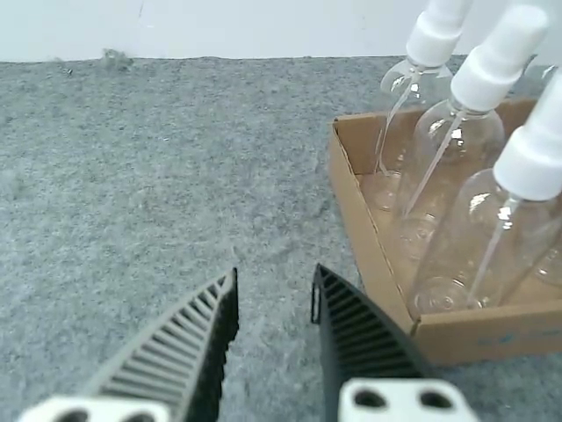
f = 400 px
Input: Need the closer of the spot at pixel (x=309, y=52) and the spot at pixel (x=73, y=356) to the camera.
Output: the spot at pixel (x=73, y=356)
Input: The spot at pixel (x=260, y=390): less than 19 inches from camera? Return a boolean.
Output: true
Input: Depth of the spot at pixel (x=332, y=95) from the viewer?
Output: 14.9 inches
